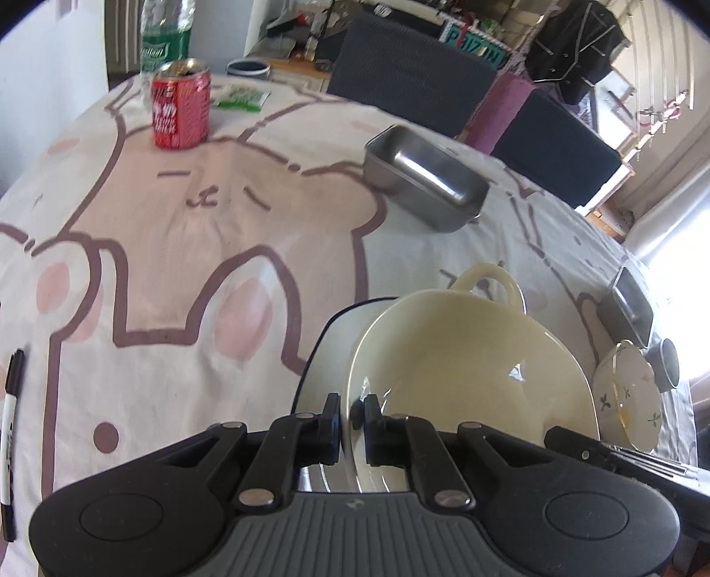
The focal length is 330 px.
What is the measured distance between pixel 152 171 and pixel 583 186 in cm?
113.9

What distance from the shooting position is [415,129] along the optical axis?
43.3 centimetres

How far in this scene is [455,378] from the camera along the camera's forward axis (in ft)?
0.656

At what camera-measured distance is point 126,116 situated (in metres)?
0.289

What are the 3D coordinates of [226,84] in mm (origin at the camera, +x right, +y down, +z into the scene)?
(-185, -349, 364)

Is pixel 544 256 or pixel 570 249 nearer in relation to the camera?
pixel 544 256

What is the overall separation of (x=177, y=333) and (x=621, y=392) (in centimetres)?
48.9

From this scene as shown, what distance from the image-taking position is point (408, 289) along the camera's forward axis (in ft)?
0.943

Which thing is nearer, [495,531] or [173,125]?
[495,531]

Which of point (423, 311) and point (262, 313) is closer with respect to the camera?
point (423, 311)

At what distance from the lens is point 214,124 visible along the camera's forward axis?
1.040 feet

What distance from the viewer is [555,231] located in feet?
1.423

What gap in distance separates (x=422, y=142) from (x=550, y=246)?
9.25 inches

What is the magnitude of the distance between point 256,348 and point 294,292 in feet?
0.181

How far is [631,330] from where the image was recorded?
0.329 meters

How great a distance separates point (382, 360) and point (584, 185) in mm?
1081

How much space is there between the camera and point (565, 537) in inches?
1.64

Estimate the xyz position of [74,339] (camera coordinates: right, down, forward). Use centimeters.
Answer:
(-20.6, 1.1, 18.0)

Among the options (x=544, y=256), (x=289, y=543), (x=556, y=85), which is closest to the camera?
(x=289, y=543)

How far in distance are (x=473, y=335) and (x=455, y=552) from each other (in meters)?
0.170

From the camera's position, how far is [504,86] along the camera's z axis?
1262 millimetres

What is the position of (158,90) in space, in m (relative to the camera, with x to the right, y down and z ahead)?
(-0.189, -0.226, 0.218)

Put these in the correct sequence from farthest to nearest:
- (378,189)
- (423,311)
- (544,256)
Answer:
(544,256), (378,189), (423,311)
